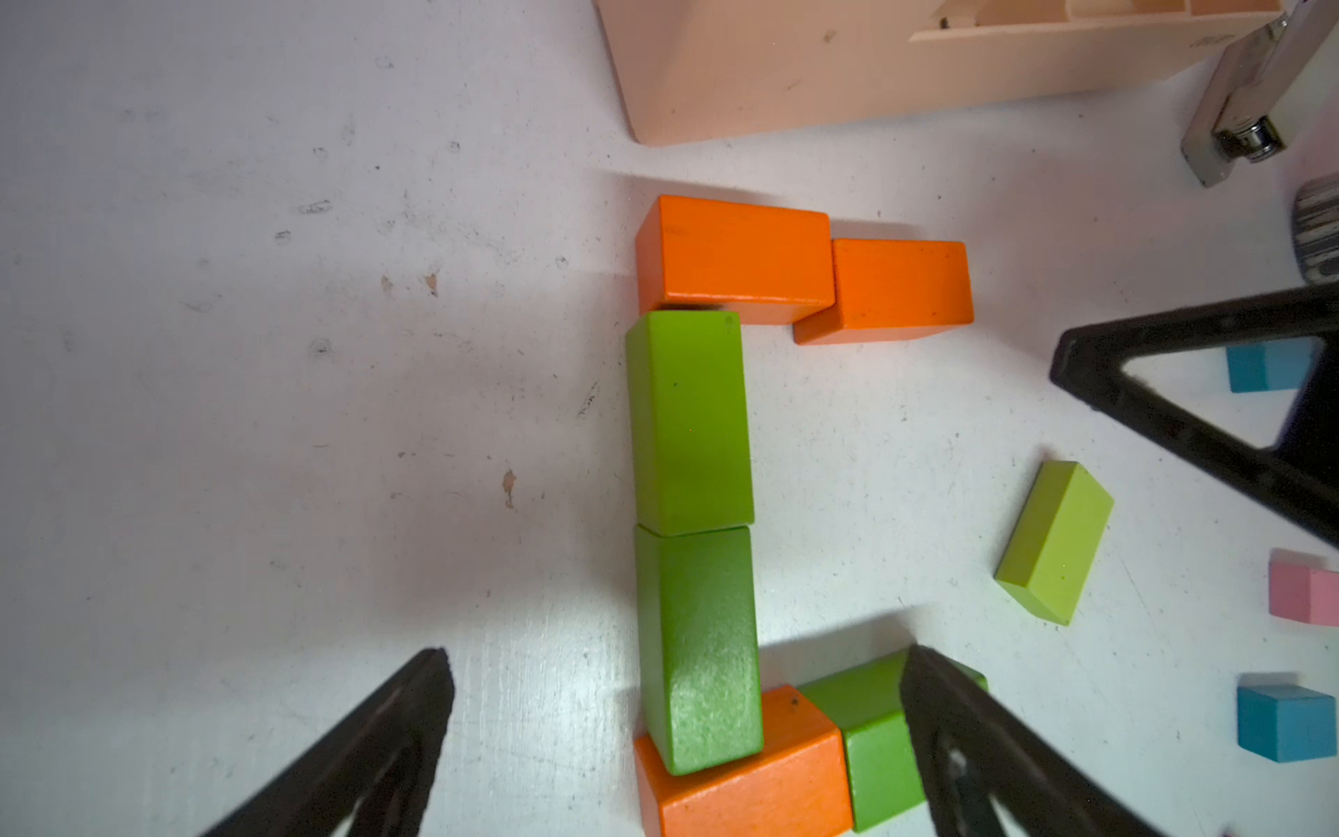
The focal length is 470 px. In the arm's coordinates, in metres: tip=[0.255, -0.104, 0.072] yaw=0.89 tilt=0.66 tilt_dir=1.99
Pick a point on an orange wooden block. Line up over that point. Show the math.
Orange wooden block: at (904, 283)
Going straight down, the gripper lands at: (610, 600)
Gap right in the picture ≈ 0.093 m
Gap up in the picture ≈ 0.097 m
Picture right, in the arm's axes = (cos(yaw), sin(yaw)) = (cos(0.89), sin(0.89)) = (0.629, 0.777)
Picture up, in the arm's axes = (-sin(yaw), cos(yaw)) = (-0.777, 0.629)
Move = gap right × picture right + gap up × picture up = 0.093 × (0.629, 0.777) + 0.097 × (-0.777, 0.629) = (-0.017, 0.133) m
Target = tip + move = (0.255, -0.104) + (-0.017, 0.133) = (0.238, 0.029) m
Distance to move = √((-0.017)² + 0.133²) = 0.134 m
Lined up already (within 0.02 m)? 0.134 ≥ 0.02, so no
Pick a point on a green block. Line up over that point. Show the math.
Green block: at (685, 350)
Going straight down, the gripper lands at: (610, 600)
Gap right in the picture ≈ 0.015 m
Gap up in the picture ≈ 0.071 m
Picture right, in the arm's axes = (cos(yaw), sin(yaw)) = (cos(0.89), sin(0.89)) = (0.629, 0.777)
Picture up, in the arm's axes = (-sin(yaw), cos(yaw)) = (-0.777, 0.629)
Move = gap right × picture right + gap up × picture up = 0.015 × (0.629, 0.777) + 0.071 × (-0.777, 0.629) = (-0.046, 0.056) m
Target = tip + move = (0.255, -0.104) + (-0.046, 0.056) = (0.209, -0.048) m
Distance to move = √((-0.046)² + 0.056²) = 0.072 m
Lined up already (within 0.02 m)? 0.072 ≥ 0.02, so no
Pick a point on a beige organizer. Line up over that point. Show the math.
Beige organizer: at (727, 68)
Going straight down, the gripper lands at: (610, 600)
Gap right in the picture ≈ 0.023 m
Gap up in the picture ≈ 0.143 m
Picture right, in the arm's axes = (cos(yaw), sin(yaw)) = (cos(0.89), sin(0.89)) = (0.629, 0.777)
Picture up, in the arm's axes = (-sin(yaw), cos(yaw)) = (-0.777, 0.629)
Move = gap right × picture right + gap up × picture up = 0.023 × (0.629, 0.777) + 0.143 × (-0.777, 0.629) = (-0.097, 0.108) m
Target = tip + move = (0.255, -0.104) + (-0.097, 0.108) = (0.158, 0.004) m
Distance to move = √((-0.097)² + 0.108²) = 0.145 m
Lined up already (within 0.02 m)? 0.145 ≥ 0.02, so no
